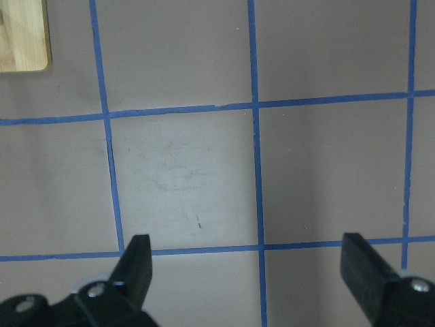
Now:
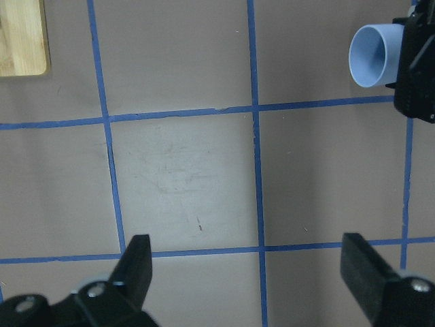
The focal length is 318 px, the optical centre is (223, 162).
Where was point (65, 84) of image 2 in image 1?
[66, 80]
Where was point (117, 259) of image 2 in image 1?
[116, 257]
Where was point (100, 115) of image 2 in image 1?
[101, 111]
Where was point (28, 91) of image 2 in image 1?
[28, 87]
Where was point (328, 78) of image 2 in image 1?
[328, 75]
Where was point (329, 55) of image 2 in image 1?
[329, 52]
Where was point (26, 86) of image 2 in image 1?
[26, 82]
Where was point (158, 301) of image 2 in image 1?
[156, 300]
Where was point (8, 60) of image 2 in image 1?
[9, 55]
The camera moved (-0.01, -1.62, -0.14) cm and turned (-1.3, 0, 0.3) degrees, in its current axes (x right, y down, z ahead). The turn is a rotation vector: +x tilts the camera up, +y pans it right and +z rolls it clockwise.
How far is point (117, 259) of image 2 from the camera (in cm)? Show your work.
Same point in image 1: (116, 257)
Lens distortion: small
Corrected for the turn = (116, 257) rotated by (1.3, 0, -0.3) degrees = (117, 250)
Disparity in y = 250 - 259 = -9 px, too small to triangulate
Depth by eye ≈ 55.3 cm
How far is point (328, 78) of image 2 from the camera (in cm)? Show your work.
Same point in image 1: (328, 75)
Lens distortion: small
Corrected for the turn = (328, 75) rotated by (1.3, 0, -0.3) degrees = (328, 67)
Disparity in y = 67 - 78 = -11 px
Pixels from centre = 67 - 162 = -95 px
Depth = (focal length × move down - pixels from centre × move ahead) / disparity = (318 × (-1.62) - (-95) × (-0.14)) / (-11) = (-515.16 - 13.3) / (-11) = -528.46 / (-11) = 48.0 cm
